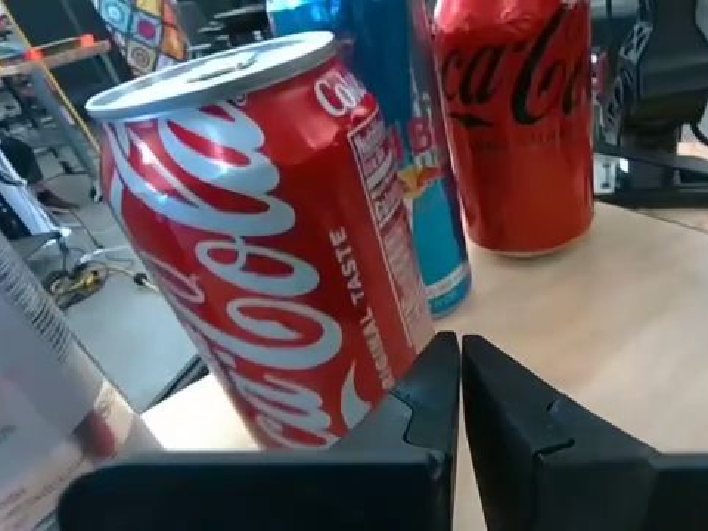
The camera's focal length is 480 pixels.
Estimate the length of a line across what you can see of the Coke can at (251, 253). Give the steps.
Physical size ≈ 6.5 cm
Opposite edges: (161, 292), (400, 190)
Size in the image = sqrt((400 - 161)^2 + (292 - 190)^2) = 260 px
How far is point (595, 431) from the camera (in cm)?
6.2
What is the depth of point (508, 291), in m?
0.216
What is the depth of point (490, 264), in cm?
23.5
